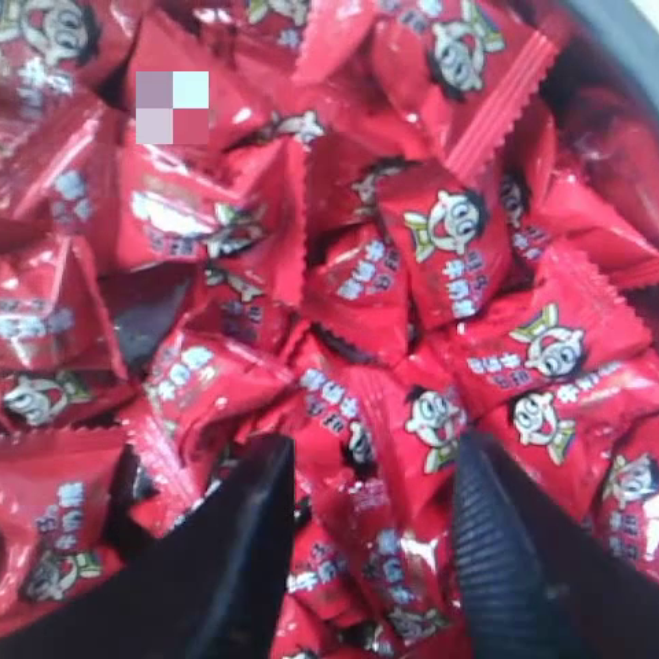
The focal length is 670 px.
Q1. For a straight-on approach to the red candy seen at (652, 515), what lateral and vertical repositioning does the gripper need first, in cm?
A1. Right 5.3 cm; down 1.3 cm

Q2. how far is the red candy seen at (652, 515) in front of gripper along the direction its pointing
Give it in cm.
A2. 0.6 cm

